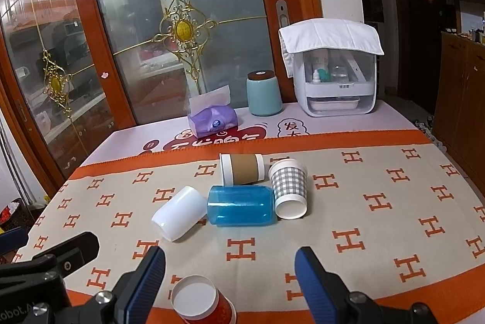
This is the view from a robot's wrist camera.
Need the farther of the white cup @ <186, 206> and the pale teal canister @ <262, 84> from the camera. The pale teal canister is deeper.
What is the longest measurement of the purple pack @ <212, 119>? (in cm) It measures roughly 14.3 cm.
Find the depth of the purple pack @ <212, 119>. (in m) Maybe 0.679 m.
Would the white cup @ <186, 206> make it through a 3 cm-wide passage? no
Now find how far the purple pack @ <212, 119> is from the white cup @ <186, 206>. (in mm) Estimated: 368 mm.
